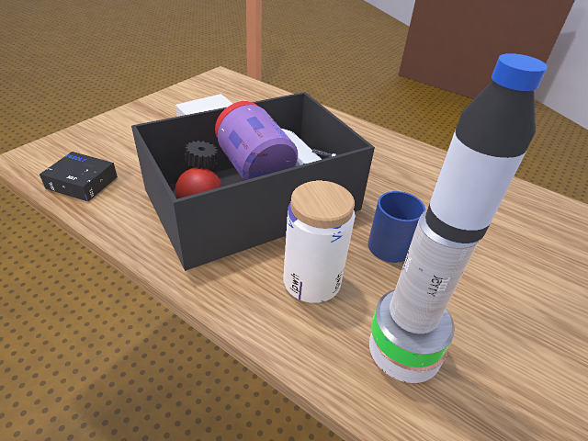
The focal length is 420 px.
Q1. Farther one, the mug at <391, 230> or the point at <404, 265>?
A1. The mug at <391, 230> is the farther one.

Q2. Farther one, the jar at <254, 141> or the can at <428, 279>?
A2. The jar is the farther one.

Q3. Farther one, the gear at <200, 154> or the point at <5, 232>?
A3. The point at <5, 232> is the farther one.

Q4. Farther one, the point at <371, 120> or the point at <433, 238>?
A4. The point at <371, 120> is the farther one.

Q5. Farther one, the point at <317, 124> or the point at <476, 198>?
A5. The point at <317, 124> is the farther one.

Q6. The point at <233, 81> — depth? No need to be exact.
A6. I'd estimate 104 cm.

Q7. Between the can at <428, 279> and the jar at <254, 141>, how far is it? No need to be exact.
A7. Roughly 30 cm in a straight line.

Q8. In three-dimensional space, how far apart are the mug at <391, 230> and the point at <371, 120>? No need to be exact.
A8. About 205 cm.

